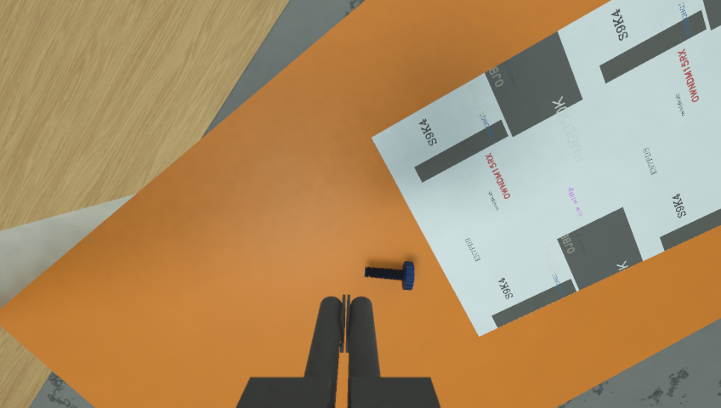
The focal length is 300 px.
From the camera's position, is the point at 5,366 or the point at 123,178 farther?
the point at 5,366

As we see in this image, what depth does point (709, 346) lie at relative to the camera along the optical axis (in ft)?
0.94

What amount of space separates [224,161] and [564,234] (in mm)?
294

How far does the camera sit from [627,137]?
0.24m

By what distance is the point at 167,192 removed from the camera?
0.828ft

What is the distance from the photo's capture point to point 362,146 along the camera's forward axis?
0.797 feet

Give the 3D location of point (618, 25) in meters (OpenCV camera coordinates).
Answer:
(0.190, -0.131, 0.221)

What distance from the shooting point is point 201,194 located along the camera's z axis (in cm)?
25.3

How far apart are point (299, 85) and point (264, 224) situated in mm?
118

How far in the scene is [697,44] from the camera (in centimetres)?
22.4

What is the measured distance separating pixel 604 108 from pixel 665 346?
23.7 cm

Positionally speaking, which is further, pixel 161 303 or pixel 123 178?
pixel 123 178

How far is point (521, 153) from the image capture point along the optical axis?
243mm

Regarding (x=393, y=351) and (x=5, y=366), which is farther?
(x=5, y=366)

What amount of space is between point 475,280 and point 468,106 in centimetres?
15.0

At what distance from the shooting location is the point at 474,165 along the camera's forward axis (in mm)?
246

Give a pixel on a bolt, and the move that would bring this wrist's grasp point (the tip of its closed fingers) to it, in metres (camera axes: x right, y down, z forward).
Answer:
(394,274), offset (0.035, 0.015, 0.127)

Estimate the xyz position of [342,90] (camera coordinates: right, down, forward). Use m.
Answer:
(-0.014, -0.088, 0.233)
